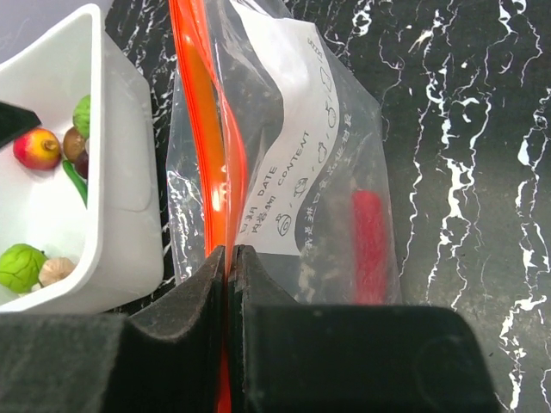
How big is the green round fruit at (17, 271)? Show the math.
Real size: about 6.4 cm
Edges: (9, 288), (30, 246)
Size in the image = sqrt((30 - 9)^2 + (288 - 246)^2) = 47 px
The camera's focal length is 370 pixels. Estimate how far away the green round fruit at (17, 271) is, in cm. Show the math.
Depth = focal length * real size / size in the image = 370 * 6.4 / 47 = 50.4 cm
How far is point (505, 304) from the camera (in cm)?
31.0
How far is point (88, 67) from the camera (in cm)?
59.9
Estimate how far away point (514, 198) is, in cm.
33.5
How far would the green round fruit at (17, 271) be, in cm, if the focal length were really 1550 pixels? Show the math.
Depth = focal length * real size / size in the image = 1550 * 6.4 / 47 = 211.1 cm
